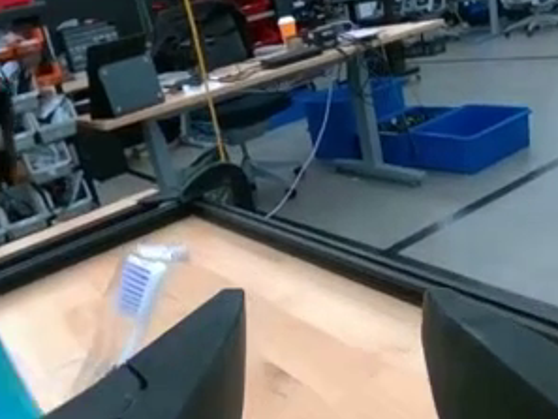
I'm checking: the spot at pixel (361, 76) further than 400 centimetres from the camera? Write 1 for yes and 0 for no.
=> 0
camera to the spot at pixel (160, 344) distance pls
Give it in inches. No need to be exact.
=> Somewhere near 3 inches.
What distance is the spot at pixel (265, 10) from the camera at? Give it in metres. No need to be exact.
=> The camera is 4.72 metres from the spot at pixel (265, 10).
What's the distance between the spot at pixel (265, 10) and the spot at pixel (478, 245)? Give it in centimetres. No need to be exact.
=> About 306 centimetres.
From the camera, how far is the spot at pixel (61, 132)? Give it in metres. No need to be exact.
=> It's 2.10 metres away.
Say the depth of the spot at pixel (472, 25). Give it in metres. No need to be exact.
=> 6.04 metres from the camera.
